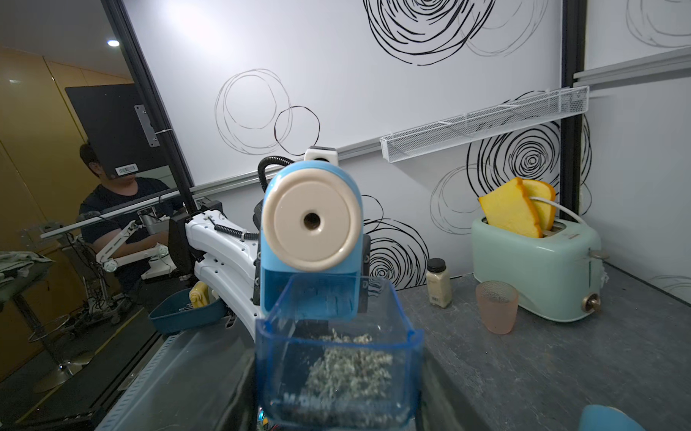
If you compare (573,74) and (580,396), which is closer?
(580,396)

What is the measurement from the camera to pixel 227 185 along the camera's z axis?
0.682 m

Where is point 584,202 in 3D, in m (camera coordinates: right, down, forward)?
(0.638, -0.032, 0.705)

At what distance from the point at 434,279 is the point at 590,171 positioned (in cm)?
48.0

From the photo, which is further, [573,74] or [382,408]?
[573,74]

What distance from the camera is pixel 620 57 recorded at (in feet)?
1.781

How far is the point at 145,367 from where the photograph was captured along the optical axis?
66.3cm

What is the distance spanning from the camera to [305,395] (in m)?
0.070

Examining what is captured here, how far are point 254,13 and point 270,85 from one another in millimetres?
147

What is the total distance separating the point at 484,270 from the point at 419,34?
554mm

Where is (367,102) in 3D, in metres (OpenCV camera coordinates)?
(0.055, -0.269, 0.650)

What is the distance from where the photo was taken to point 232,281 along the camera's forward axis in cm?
45.7

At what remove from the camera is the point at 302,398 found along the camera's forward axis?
70 mm

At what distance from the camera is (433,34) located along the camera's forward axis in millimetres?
613

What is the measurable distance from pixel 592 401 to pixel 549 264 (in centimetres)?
19.7

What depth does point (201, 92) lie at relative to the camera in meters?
0.632

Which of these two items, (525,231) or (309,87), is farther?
(309,87)
